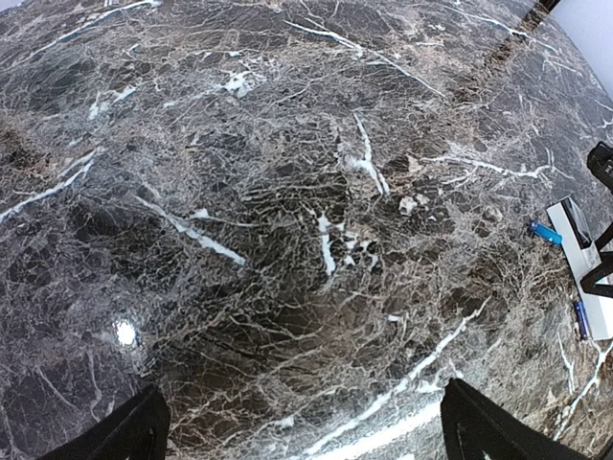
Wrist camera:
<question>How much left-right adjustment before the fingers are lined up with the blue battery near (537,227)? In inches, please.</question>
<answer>right: 8.5</answer>
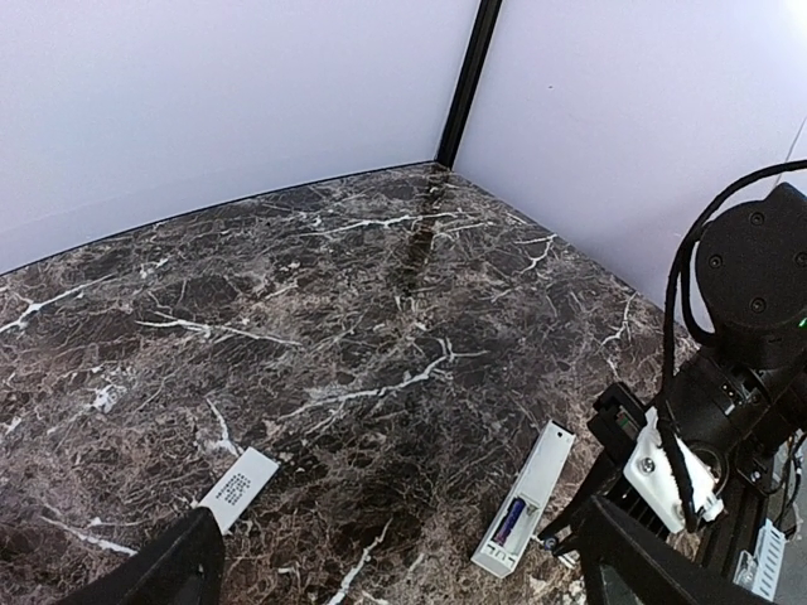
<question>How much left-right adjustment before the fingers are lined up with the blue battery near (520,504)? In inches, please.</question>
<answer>right: 3.7</answer>
